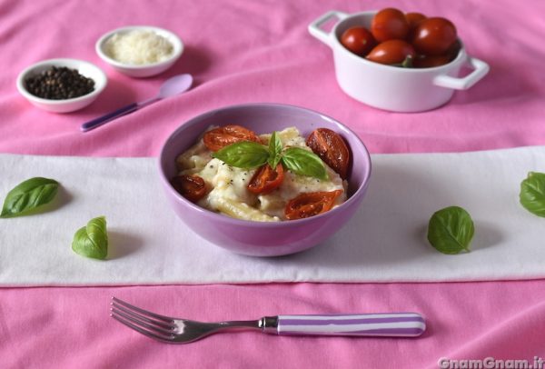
**Question:** I'm wondering how far the purple ceramic bowl at pixel [264, 231] is from the white creamy pasta at pixel [238, 180].
(a) 2.5 cm
(b) 5.3 cm
(c) 3.6 cm
**Answer:** b

**Question:** Give me the range from the camera to the fork.
(a) 65.5 cm
(b) 38.2 cm
**Answer:** a

**Question:** The basil sprig garnish at pixel [272, 157] from the white ceramic pot at pixel [392, 77], distance?
(a) 21.4 cm
(b) 74.3 cm
(c) 39.9 cm
**Answer:** a

**Question:** Let me know the depth of the white creamy pasta.
(a) 106.7 cm
(b) 70.5 cm
**Answer:** b

